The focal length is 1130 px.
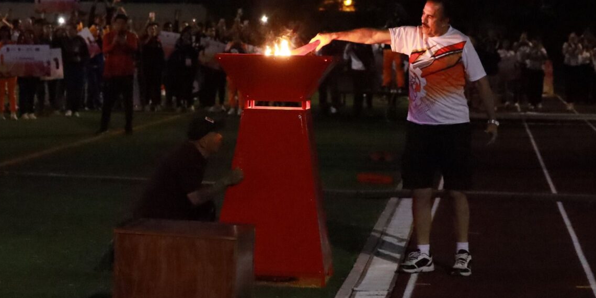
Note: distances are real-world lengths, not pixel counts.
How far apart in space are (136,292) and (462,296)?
9.03 ft

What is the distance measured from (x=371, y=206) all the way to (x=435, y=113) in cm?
346

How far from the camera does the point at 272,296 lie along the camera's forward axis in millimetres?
7317

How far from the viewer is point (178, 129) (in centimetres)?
2020

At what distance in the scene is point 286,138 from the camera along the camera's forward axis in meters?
7.47

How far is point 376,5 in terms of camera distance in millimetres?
50412

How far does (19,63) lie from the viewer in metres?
21.3

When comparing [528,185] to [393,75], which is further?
[393,75]

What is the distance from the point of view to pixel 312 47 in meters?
7.59

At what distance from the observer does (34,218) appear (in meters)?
10.2

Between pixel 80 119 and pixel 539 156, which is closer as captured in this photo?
pixel 539 156

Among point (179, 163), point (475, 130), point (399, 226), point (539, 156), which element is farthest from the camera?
point (475, 130)

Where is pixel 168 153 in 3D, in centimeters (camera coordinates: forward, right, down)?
(743, -85, 3)

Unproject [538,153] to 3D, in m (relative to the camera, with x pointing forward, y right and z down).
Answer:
(17.32, 3.70, 0.08)

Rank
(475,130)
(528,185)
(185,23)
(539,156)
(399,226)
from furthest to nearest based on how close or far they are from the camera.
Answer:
(185,23), (475,130), (539,156), (528,185), (399,226)

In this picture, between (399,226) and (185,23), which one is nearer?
(399,226)

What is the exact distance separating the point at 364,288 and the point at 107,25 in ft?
59.1

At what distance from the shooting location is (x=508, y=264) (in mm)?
8521

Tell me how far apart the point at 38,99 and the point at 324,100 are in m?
6.20

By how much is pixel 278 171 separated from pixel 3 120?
14711 millimetres

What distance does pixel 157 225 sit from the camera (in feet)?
18.5

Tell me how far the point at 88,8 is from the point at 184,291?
29.2m

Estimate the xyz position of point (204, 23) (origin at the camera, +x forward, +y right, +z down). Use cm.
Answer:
(2953, -245, -329)
